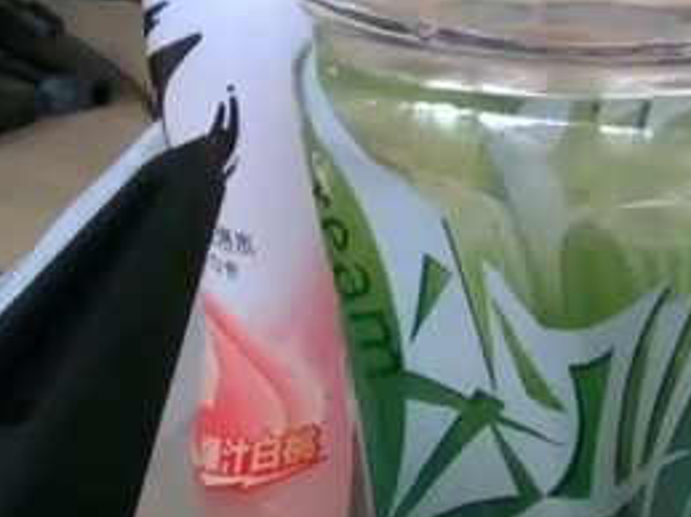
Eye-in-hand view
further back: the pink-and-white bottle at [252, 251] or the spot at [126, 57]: the spot at [126, 57]
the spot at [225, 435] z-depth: 8.3 inches
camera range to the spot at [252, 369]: 7.7 inches
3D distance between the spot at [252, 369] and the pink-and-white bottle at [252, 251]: 1.2 inches
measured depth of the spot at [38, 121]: 23.6 inches
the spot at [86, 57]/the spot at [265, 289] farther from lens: the spot at [86, 57]
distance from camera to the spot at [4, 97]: 23.9 inches
